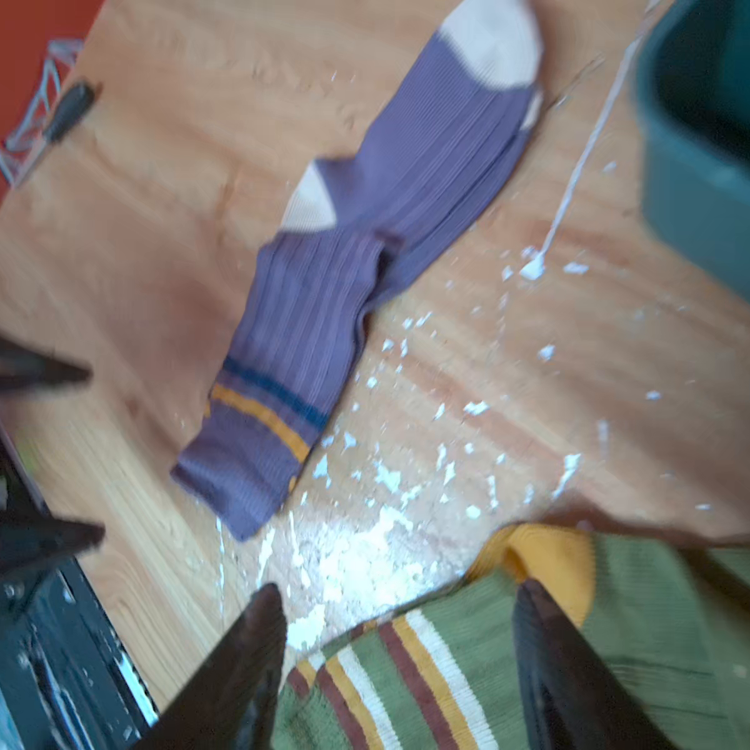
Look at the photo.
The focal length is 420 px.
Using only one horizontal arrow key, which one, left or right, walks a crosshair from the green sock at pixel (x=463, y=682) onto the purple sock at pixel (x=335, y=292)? left
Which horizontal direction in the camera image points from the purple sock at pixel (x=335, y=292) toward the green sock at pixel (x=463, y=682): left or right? right
